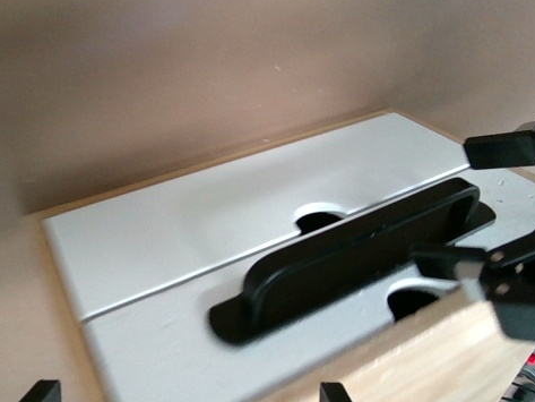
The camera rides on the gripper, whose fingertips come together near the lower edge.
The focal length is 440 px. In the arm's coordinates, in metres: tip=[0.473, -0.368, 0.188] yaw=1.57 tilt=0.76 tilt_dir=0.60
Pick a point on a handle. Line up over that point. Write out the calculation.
Handle: pixel (352, 255)
Spot straight below the gripper: (66, 160)
Error right in the image ≈ 0.113 m
Error up in the image ≈ -0.013 m
Image right, in the arm's axes = (cos(yaw), sin(yaw)) = (cos(1.57), sin(1.57)) = (0.001, 1.000)
Image up, in the arm's axes = (-sin(yaw), cos(yaw)) = (-1.000, 0.001)
Move = error right * image right + error up * image up = 0.113 * (0.001, 1.000) + (-0.013) * (-1.000, 0.001) = (0.013, 0.113) m
Goal = tip + move = (0.473, -0.368) + (0.013, 0.113) = (0.486, -0.255) m
Distance to move = sqrt(0.013^2 + 0.113^2) = 0.114 m
Lined up to begin with (within 0.02 m)? 0.114 >= 0.02, so no
